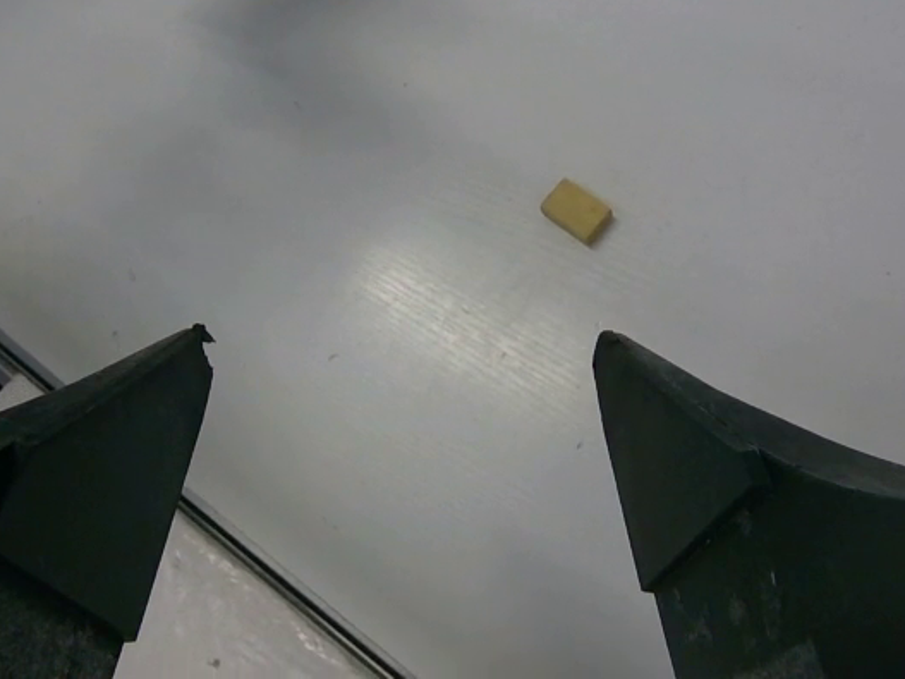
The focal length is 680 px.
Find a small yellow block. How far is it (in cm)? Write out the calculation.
Pixel: (569, 207)
Edge pixels: (551, 193), (603, 229)
Size in pixels = sqrt((603 - 551)^2 + (229 - 193)^2) = 63 px
Actual size: about 3.4 cm
Distance from the camera = focal length * actual size / size in pixels = 680 * 3.4 / 63 = 36.7 cm
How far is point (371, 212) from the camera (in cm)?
41.0
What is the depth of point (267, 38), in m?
0.482
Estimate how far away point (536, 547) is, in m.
0.324
